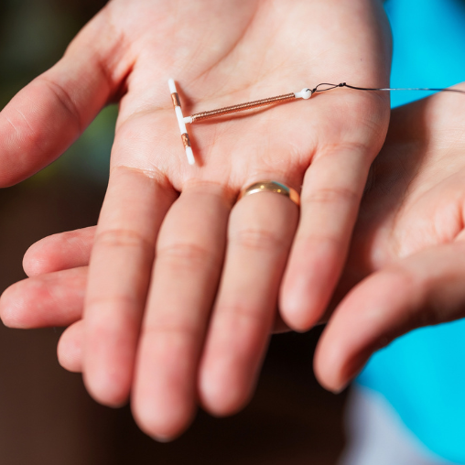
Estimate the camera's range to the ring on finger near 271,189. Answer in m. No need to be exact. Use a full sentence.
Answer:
In camera coordinates, the ring on finger near 271,189 has a depth of 0.24 meters.
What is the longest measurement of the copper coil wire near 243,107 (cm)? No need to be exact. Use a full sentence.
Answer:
The span of the copper coil wire near 243,107 along its longest direction is 4 centimeters.
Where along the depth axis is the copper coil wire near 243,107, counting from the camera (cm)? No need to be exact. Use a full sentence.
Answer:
From where the picture was taken, the copper coil wire near 243,107 is about 28 centimeters away.
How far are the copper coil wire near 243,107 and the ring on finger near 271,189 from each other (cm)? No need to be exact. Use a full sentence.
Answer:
The vector from the copper coil wire near 243,107 to the ring on finger near 271,189 has a length of 4 centimeters.
